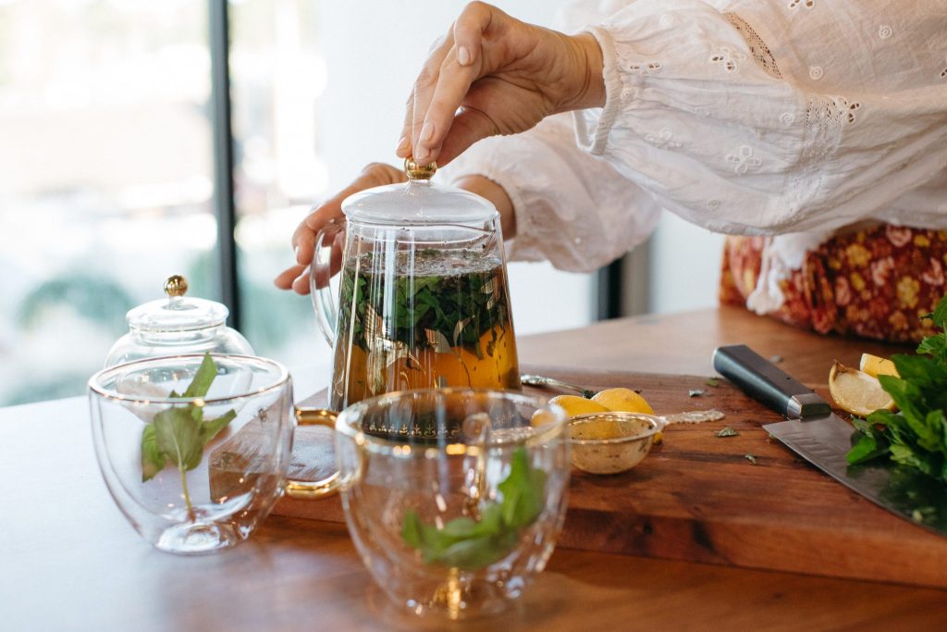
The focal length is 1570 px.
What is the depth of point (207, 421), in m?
0.774
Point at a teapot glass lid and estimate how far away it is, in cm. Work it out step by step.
Location: (418, 202)
Edges: (344, 202), (496, 209)
Size in pixels = √((496 - 344)² + (209 - 202)²) = 152 px
Physical size ≈ 9.0 cm
Distance from the camera = focal length × physical size / size in pixels = 1570 × 9.0 / 152 = 93.0 cm
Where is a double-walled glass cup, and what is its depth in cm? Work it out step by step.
Location: (452, 495)
Edges: (350, 405), (542, 568)
Size in pixels = √((542 - 350)² + (568 - 405)²) = 252 px
Physical size ≈ 11.9 cm
Distance from the camera = focal length × physical size / size in pixels = 1570 × 11.9 / 252 = 74.1 cm
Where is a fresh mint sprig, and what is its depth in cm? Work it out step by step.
Location: (183, 433)
Edges: (145, 480), (213, 361)
Size in pixels = √((213 - 145)² + (480 - 361)²) = 137 px
Physical size ≈ 6.8 cm
Distance from the camera = focal length × physical size / size in pixels = 1570 × 6.8 / 137 = 77.9 cm
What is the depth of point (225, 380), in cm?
83.8
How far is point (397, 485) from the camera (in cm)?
73.6
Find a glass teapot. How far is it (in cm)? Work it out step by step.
Location: (414, 291)
Edges: (406, 161), (422, 387)
Size in pixels = √((422 - 406)² + (387 - 161)²) = 227 px
Physical size ≈ 13.3 cm
Distance from the camera = focal length × physical size / size in pixels = 1570 × 13.3 / 227 = 92.0 cm
